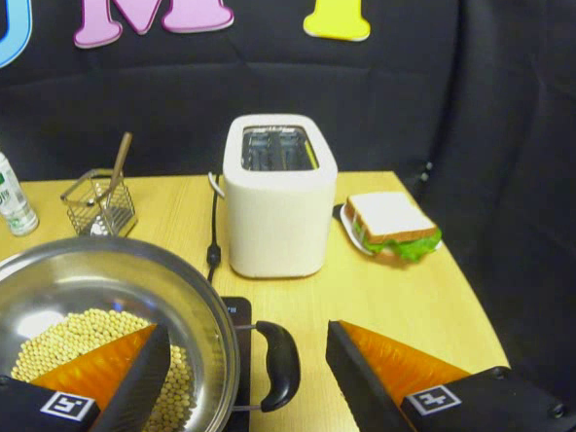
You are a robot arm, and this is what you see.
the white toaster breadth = 4.4 in
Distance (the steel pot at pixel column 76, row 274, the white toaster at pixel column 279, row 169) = 9.2 in
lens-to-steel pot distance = 10.0 in
